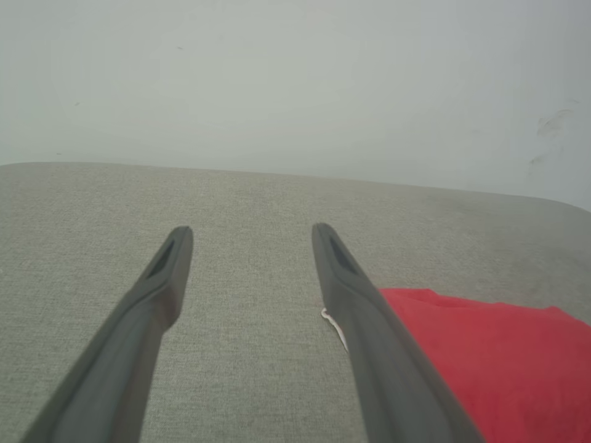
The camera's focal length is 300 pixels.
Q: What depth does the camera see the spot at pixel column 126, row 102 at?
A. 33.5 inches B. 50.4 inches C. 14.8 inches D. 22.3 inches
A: D
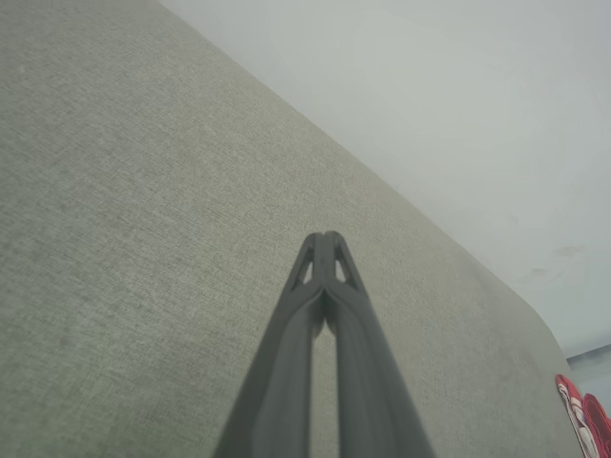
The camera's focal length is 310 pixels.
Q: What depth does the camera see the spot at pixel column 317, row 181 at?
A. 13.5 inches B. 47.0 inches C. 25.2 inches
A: A
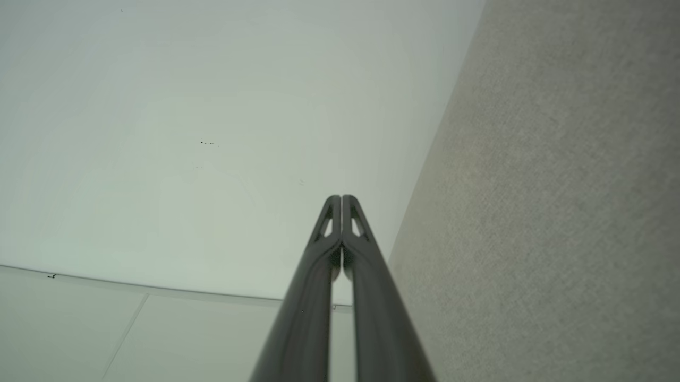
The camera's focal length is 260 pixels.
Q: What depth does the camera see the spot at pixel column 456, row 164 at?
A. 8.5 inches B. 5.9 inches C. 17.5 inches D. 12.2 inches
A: D
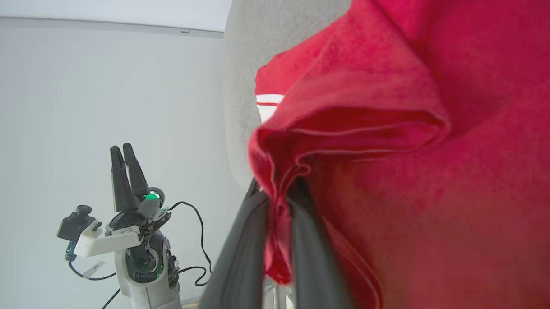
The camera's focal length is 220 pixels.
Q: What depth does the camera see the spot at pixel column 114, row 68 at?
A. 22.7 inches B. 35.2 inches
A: B
